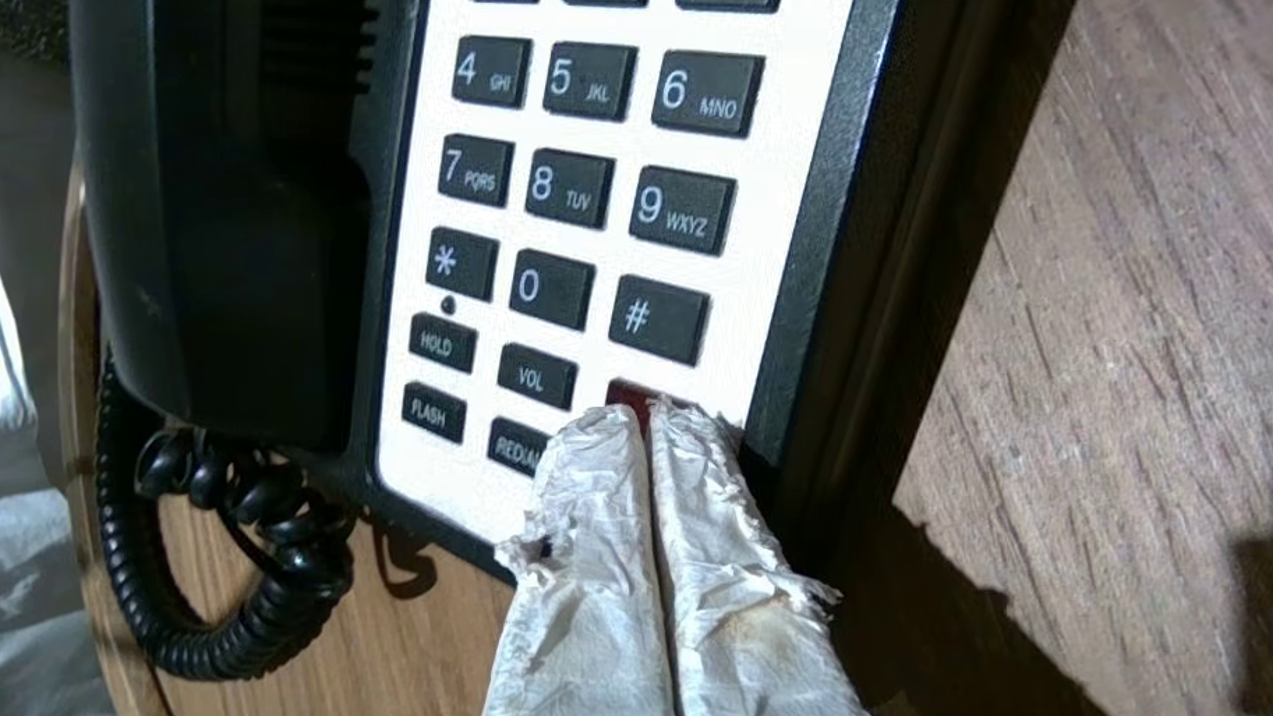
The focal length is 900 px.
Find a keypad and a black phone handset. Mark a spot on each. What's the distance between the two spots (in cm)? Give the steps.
Keypad: at (569, 176), depth ~ 12.9 cm
Black phone handset: at (222, 180), depth ~ 14.5 cm
Difference across the image ~ 5.7 cm
Depth difference = 14.5 - 12.9 = 1.6 cm
Straight-line distance = sqrt(difference across the image**2 + depth difference**2) = sqrt(5.7**2 + 1.6**2) = 5.9 cm
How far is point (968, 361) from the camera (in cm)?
13.3
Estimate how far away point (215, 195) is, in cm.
14.6
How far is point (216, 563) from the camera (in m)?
0.26
